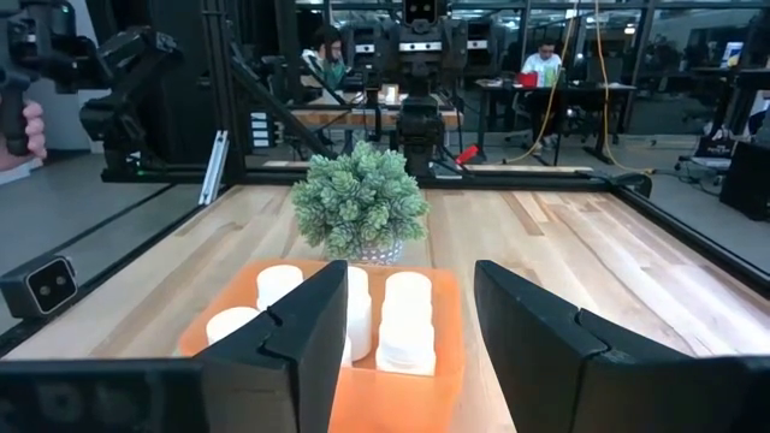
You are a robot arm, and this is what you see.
> Could you tell me how far to the left or right the bright orange rectangular plastic basket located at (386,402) is from the fingers? No need to be exact.
left: 8 mm
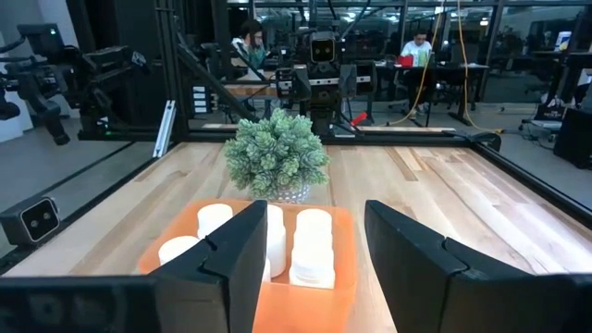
> Could you tell me how far to the left or right the bright orange rectangular plastic basket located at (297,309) is from the fingers? No need to be exact.
left: 8 mm
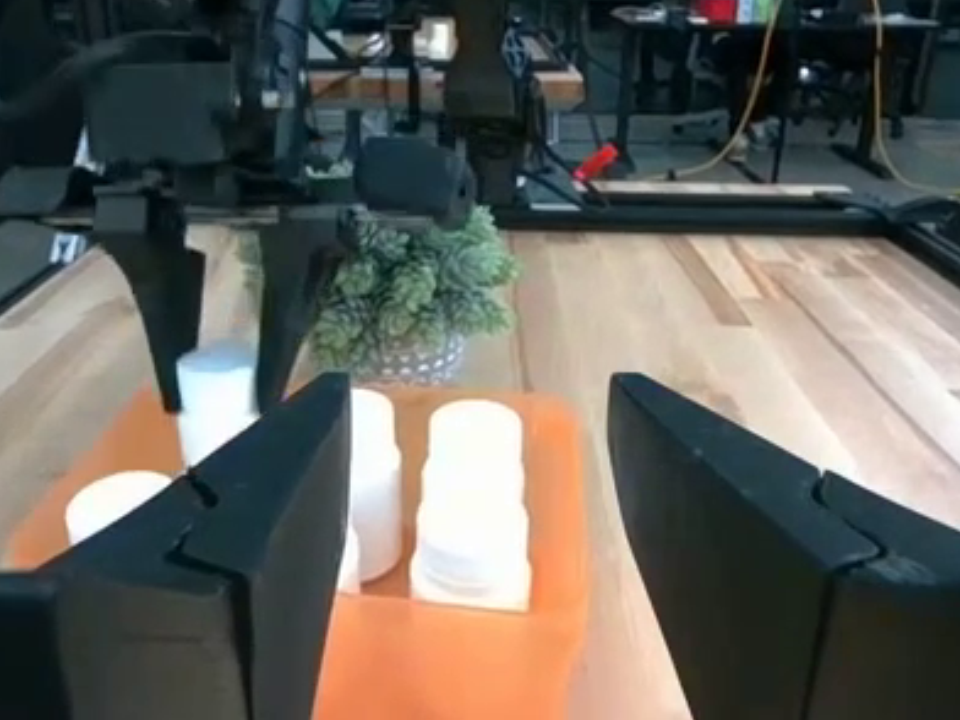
> Could you tell me how far to the left or right the bright orange rectangular plastic basket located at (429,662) is from the fingers? No need to be exact.
left: 8 mm
